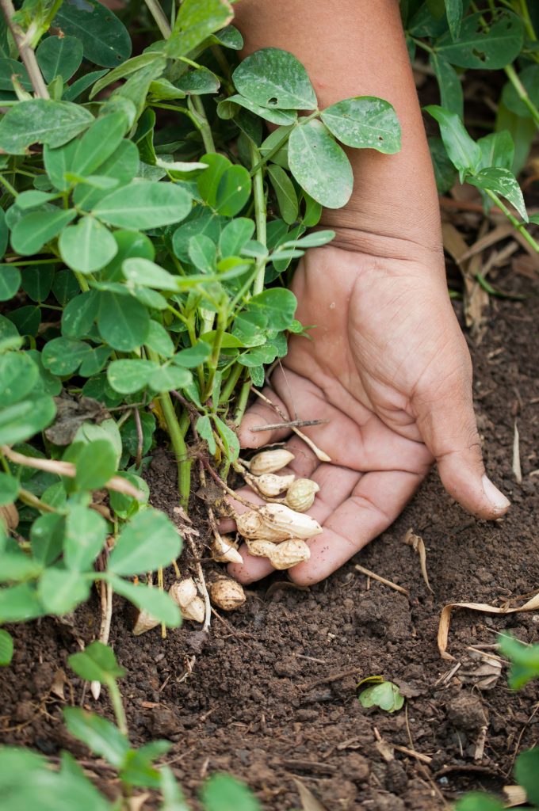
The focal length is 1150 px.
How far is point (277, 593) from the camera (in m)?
0.57
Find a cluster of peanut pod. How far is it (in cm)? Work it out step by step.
Position in the image: (279, 511)
Edge pixels: (271, 451), (284, 568)
Apparent span = √((284 − 271)² + (568 − 451)²) = 118 px
Real span ≈ 5.8 cm
Depth = focal length × real span / apparent span = 1150 × 5.8 / 118 = 56.5 cm
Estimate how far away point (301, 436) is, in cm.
60.8
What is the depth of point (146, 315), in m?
0.46
